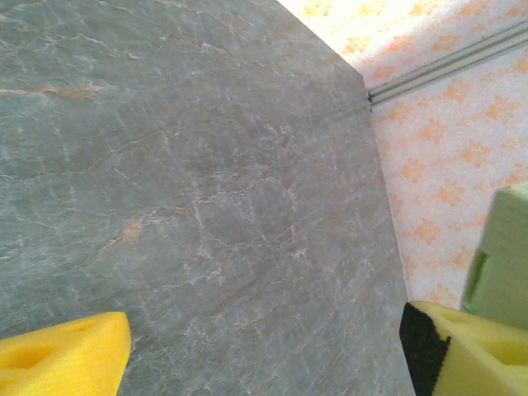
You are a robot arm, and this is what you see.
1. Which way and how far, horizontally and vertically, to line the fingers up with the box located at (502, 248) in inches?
right 2.3, up 1.0
